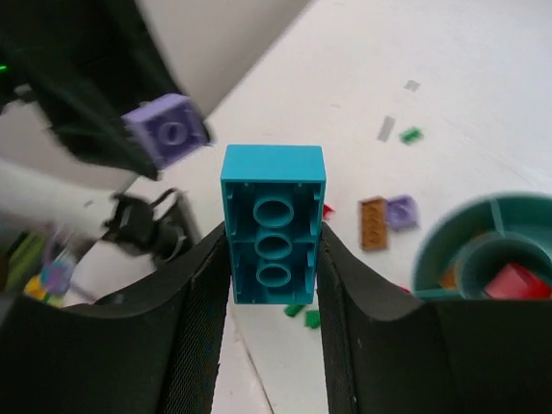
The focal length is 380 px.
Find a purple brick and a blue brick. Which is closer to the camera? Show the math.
Purple brick: at (166, 125), depth ~ 20.6 cm
Blue brick: at (273, 185), depth ~ 11.8 cm
Depths: 11.8 < 20.6
Answer: blue brick
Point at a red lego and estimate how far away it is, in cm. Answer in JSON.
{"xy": [514, 283], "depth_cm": 27.6}
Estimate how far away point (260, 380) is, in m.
0.469
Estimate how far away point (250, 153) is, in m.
0.121
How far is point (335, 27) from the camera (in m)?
0.708
